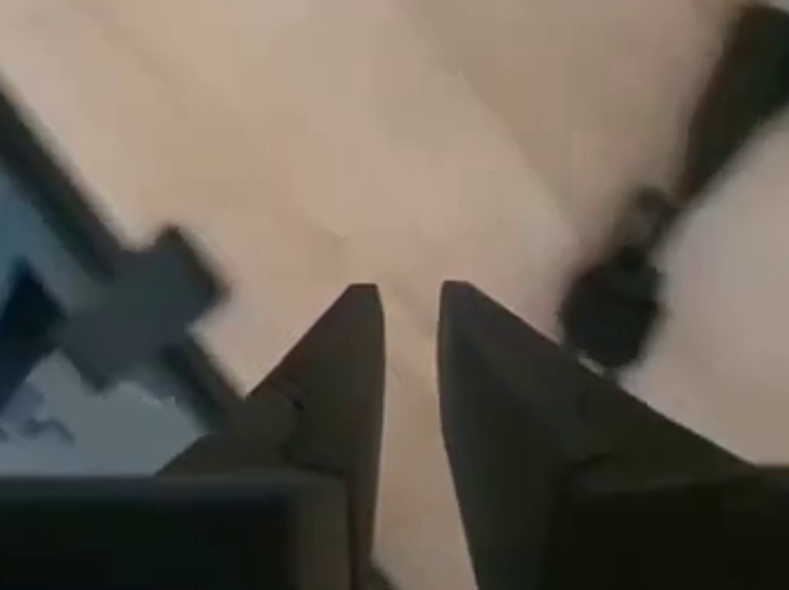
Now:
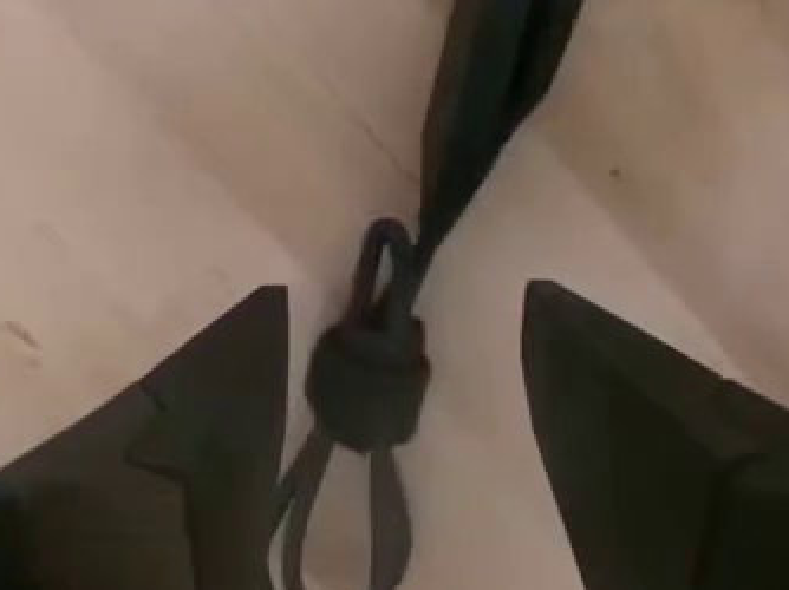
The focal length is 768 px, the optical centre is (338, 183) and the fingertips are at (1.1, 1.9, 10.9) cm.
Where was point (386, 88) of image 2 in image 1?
[663, 79]
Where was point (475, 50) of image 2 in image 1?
[747, 63]
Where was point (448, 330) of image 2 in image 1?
[681, 284]
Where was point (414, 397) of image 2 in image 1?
[640, 332]
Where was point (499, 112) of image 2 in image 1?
[757, 114]
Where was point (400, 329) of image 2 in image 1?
[646, 276]
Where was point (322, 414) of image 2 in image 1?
[569, 333]
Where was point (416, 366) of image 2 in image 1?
[647, 308]
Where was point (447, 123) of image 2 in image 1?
[710, 118]
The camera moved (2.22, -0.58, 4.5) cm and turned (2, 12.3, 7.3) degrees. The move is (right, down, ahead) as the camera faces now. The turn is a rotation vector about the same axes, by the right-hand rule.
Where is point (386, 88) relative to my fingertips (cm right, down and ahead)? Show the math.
Match in image 1: (663, 79)
Lens distortion: small
Without the rotation = (663, 79) rotated by (-2, -12.3, -7.3) degrees = (469, 84)
Disparity in x = 469 − 386 = 83 px
Pixels from centre = 469 − 338 = 131 px
Depth = (focal length × move right − pixels from centre × move ahead) / disparity = (768 × 2.22 − 131 × 4.5) / 83 = (1704.96 − 589.5) / 83 = 1115.46 / 83 = 13.4 cm
Right of the camera = (x − centre x) × depth / focal length = (386 − 338) × 13.4 / 768 = 0.8 cm
Down from the camera = (y − centre y) × depth / focal length = (88 − 183) × 13.4 / 768 = -1.7 cm
From the fingertips = (right, down, depth) − fingertips = (0.8, -1.7, 13.4) − (1.1, 1.9, 10.9) = (-0.3, -3.6, 2.5) cm
Would the fingertips close on that exact spot? no
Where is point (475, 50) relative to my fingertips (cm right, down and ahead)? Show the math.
Match in image 1: (747, 63)
Lens distortion: small
Without the rotation = (747, 63) rotated by (-2, -12.3, -7.3) degrees = (538, 62)
Disparity in x = 538 − 475 = 63 px
Pixels from centre = 538 − 338 = 200 px
Depth = (focal length × move right − pixels from centre × move ahead) / disparity = (768 × 2.22 − 200 × 4.5) / 63 = (1704.96 − 900) / 63 = 804.96 / 63 = 12.8 cm
Right of the camera = (x − centre x) × depth / focal length = (475 − 338) × 12.8 / 768 = 2.3 cm
Down from the camera = (y − centre y) × depth / focal length = (50 − 183) × 12.8 / 768 = -2.2 cm
From the fingertips = (right, down, depth) − fingertips = (2.3, -2.2, 12.8) − (1.1, 1.9, 10.9) = (1.2, -4.1, 1.9) cm
Would the fingertips close on that exact spot? no
